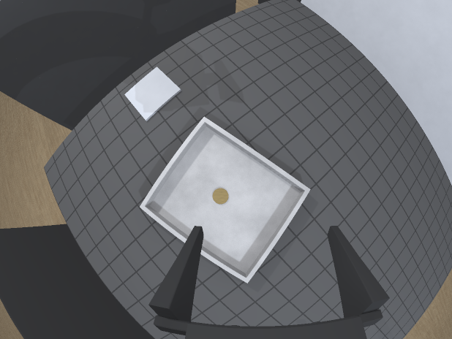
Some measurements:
1. What is the current distance between the fingertips and the tile?
I estimate 29cm.
2. Determine if the coin is positioned left of the end effector. Yes or no?
yes
3. In the approach direction, what's the distance between the fingertips and the coin?
About 12cm along the axis.
